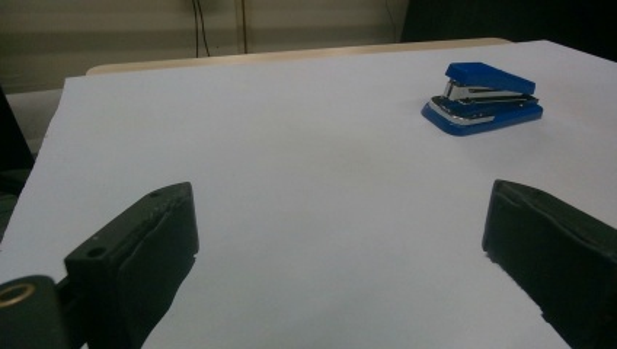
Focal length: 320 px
Input: Would you mind estimating how wide the blue stapler near (486, 102) is? Answer in millimeters. Tell me briefly.
Output: Around 65 millimetres, I'd say.
Input: Checking: how far is the blue stapler near (486, 102) from my camera right now? Answer in millimeters. Tell me briefly.
Output: Estimated at 317 millimetres.
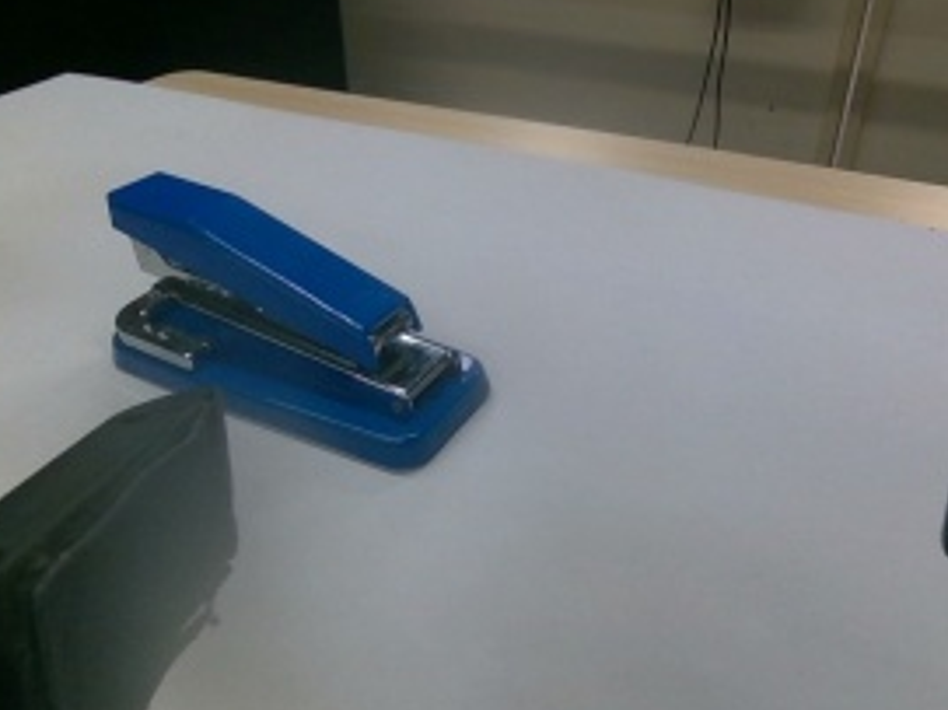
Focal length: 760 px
Input: Checking: how far is the blue stapler near (267, 320) from my camera right now? Answer in millimeters. Tell me briefly.
Output: Estimated at 241 millimetres.
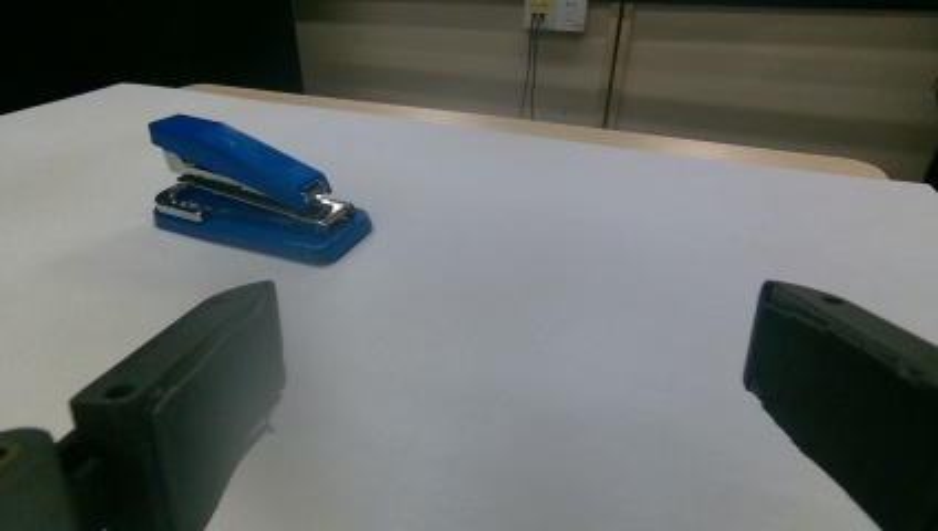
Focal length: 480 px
Input: Checking: how far is the blue stapler near (248, 200) from my camera right now? Answer in millimeters. Tell me briefly.
Output: Estimated at 268 millimetres.
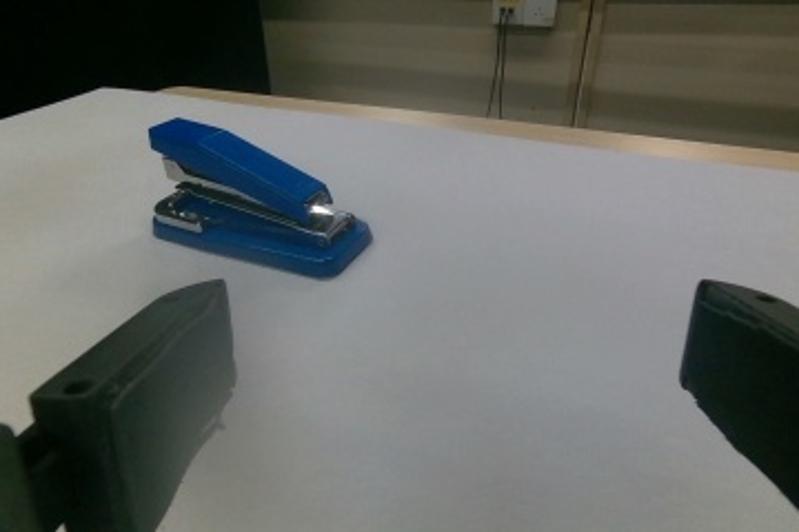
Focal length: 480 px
Input: Checking: how far is the blue stapler near (247, 209) from my camera right now? Answer in millimeters. Tell me briefly.
Output: Estimated at 269 millimetres.
